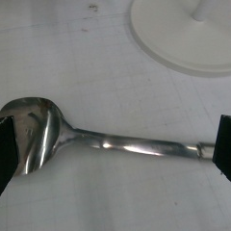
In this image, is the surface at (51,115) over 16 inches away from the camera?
No.
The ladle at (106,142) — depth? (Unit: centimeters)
24.2 centimeters.
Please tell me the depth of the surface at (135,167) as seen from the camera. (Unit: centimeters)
23.2 centimeters.
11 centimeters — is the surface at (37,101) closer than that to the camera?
No.
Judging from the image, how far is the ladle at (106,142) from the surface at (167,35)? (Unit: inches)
7.2 inches.
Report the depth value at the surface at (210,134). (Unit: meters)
0.259 meters.
